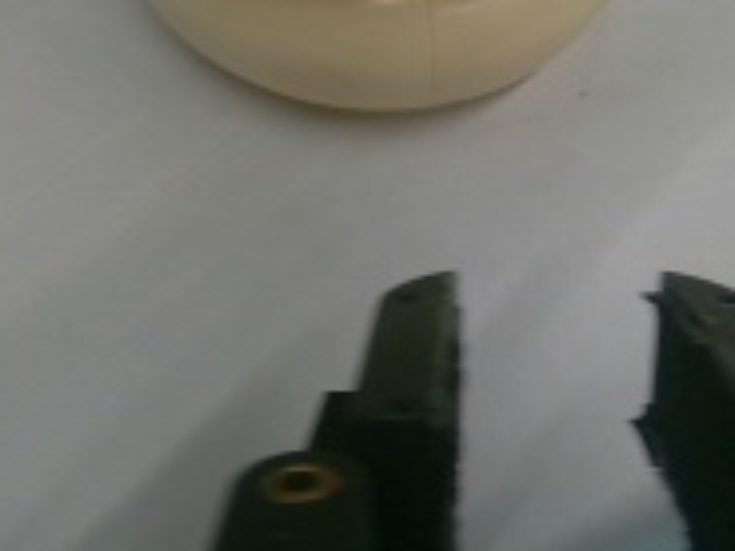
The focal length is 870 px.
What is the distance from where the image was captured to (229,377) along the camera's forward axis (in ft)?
0.49

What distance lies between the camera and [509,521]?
0.14 metres

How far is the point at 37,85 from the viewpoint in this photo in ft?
0.58

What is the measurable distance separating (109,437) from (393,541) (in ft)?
0.26

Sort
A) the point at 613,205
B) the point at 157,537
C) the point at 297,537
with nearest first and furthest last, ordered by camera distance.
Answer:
the point at 297,537, the point at 157,537, the point at 613,205

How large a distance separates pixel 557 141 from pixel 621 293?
0.04 metres

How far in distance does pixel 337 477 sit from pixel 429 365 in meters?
0.02

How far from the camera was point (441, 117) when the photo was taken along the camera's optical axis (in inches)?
6.87

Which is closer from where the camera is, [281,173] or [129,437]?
[129,437]

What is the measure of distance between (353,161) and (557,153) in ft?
0.13

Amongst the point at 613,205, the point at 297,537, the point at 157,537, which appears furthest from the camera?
the point at 613,205

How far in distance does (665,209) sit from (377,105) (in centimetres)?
5.9

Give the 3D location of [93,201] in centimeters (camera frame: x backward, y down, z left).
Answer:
(-16.6, -1.3, 4.9)

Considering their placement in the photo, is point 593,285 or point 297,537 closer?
point 297,537

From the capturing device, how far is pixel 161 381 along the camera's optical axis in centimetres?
15.0

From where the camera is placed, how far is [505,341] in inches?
6.01

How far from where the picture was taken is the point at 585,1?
16.3 centimetres

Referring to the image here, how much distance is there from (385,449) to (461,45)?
9.5 centimetres

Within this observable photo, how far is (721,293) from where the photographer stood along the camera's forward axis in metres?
0.10

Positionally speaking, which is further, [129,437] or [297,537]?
[129,437]

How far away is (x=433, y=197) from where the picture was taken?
0.546ft

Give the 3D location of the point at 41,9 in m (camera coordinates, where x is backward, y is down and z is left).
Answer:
(-0.187, -0.054, 0.065)

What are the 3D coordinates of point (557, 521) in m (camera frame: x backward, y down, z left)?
(-0.138, 0.040, -0.031)
